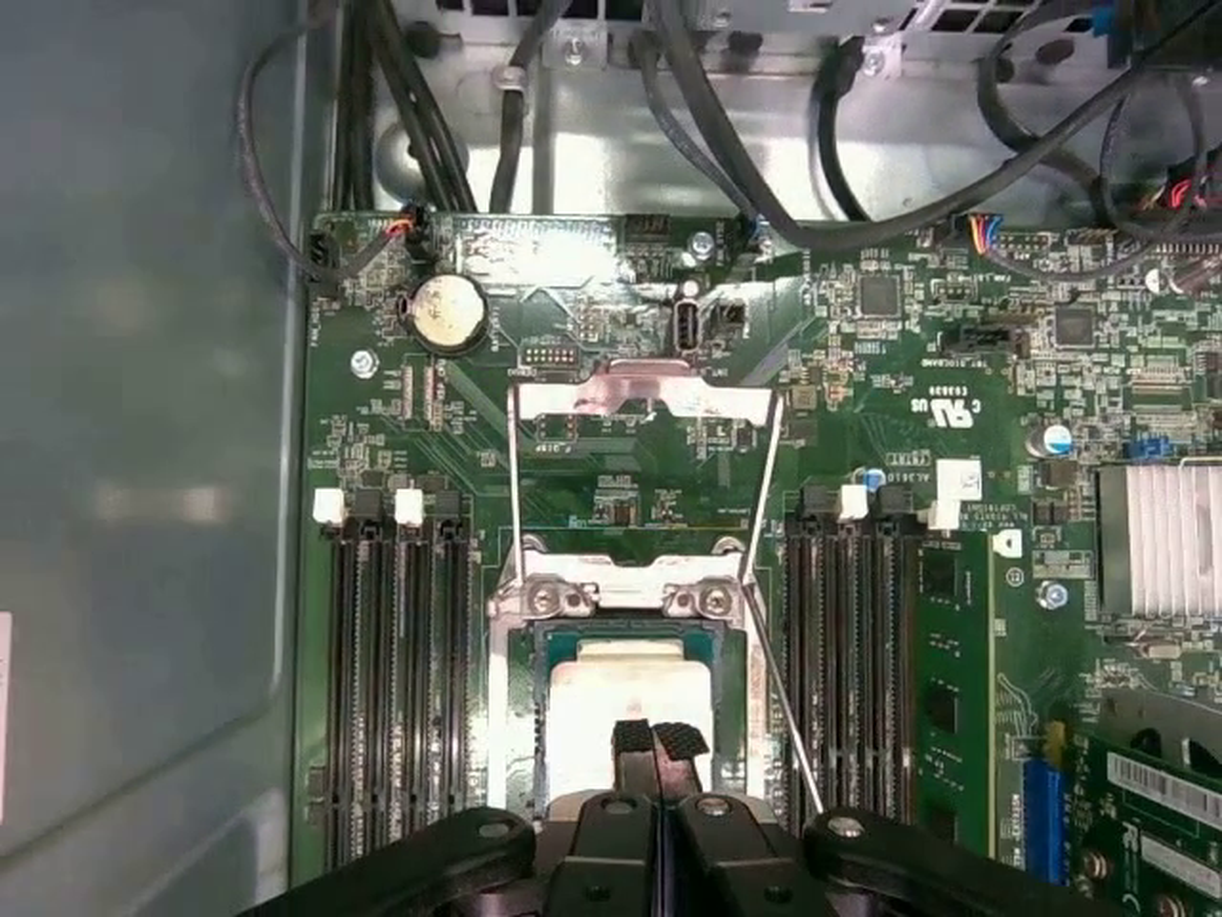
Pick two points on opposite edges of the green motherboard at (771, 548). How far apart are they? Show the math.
Physical span ~ 22.7 cm
Opposite edges: (302, 548), (1116, 548)
Span in the image = 1116 - 302 = 814 px
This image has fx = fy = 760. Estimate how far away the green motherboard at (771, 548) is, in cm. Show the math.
Depth = focal length * physical span / span in the image = 760 * 22.7 / 814 = 21.2 cm
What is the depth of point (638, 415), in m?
0.213
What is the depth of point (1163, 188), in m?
0.220
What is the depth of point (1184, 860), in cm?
16.2
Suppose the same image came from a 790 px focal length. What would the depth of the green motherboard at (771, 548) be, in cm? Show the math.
Depth = focal length * physical span / span in the image = 790 * 22.7 / 814 = 22.0 cm
